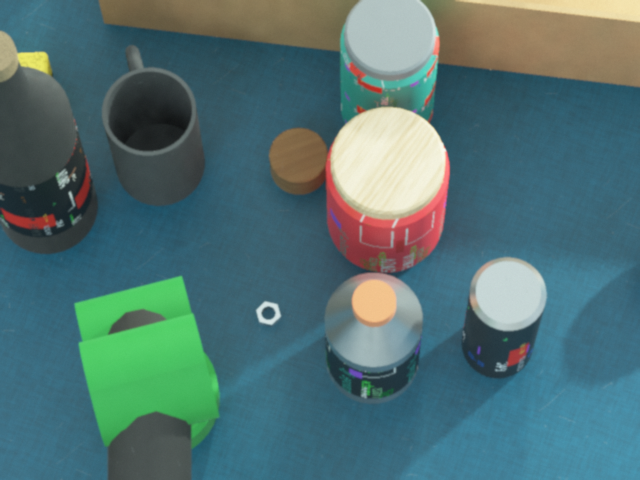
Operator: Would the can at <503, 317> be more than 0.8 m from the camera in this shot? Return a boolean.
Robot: true
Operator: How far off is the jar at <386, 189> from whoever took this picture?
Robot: 1.67 m
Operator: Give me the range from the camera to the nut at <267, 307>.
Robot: 1.78 m
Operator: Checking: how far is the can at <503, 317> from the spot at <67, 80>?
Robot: 0.42 m
